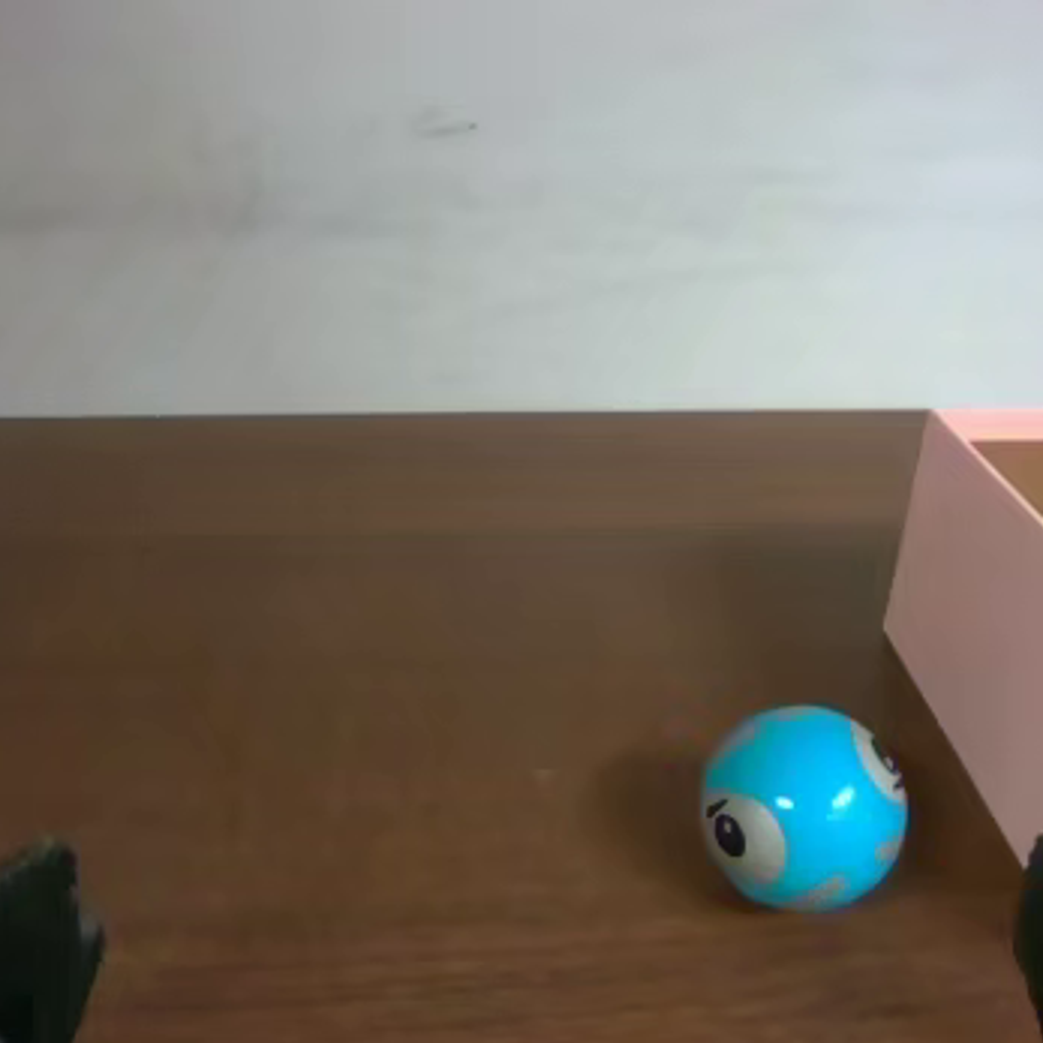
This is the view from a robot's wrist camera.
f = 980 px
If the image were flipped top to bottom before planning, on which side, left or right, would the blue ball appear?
right
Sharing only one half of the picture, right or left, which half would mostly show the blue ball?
right
